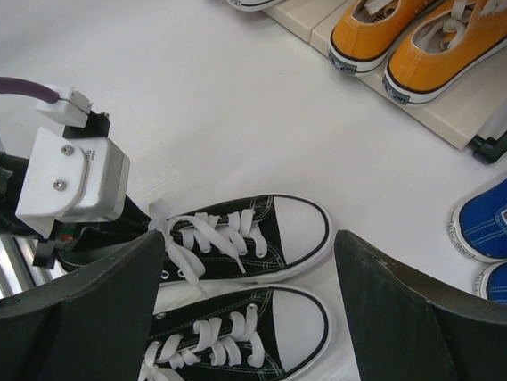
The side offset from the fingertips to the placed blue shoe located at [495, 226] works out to 21.2 cm to the right.
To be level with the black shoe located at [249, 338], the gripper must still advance 1.3 cm.
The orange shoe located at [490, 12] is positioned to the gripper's right.
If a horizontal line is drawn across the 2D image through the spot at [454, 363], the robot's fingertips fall above it.
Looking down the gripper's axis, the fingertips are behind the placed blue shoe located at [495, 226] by 9.1 cm.
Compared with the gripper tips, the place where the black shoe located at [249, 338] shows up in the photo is lower.
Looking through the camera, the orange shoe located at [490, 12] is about 35.9 cm away.
